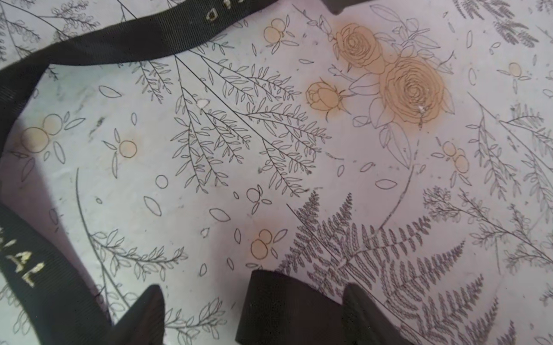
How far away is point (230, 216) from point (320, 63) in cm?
9.5

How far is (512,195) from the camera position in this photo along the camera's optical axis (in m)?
0.182

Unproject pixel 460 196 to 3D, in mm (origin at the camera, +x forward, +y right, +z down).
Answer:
(174, 102, 11)

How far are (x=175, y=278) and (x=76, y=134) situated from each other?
80 mm

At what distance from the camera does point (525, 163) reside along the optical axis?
0.187 metres

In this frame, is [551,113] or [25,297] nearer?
[25,297]

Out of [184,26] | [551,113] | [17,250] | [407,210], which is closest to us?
[17,250]

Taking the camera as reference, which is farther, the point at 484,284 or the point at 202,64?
the point at 484,284

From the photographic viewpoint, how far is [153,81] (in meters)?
0.142

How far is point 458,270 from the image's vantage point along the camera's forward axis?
0.168 m

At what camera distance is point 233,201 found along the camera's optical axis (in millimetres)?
145

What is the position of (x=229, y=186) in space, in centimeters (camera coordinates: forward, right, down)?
(14.5, -2.4, 0.6)

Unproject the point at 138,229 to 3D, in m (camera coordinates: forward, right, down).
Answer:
(0.134, -0.065, 0.024)

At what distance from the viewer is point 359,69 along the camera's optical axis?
0.559 ft

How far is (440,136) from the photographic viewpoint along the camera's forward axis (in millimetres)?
176

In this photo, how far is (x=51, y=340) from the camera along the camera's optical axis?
0.120 metres

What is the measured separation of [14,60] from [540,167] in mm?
297

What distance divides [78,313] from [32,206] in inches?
1.92

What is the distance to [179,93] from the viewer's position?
0.145m

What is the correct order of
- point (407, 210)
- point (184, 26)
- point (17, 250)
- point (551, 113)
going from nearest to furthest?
1. point (17, 250)
2. point (184, 26)
3. point (407, 210)
4. point (551, 113)

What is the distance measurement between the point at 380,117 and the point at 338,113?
25 mm

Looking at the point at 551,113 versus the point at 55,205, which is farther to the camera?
the point at 551,113

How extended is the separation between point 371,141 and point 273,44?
75 millimetres
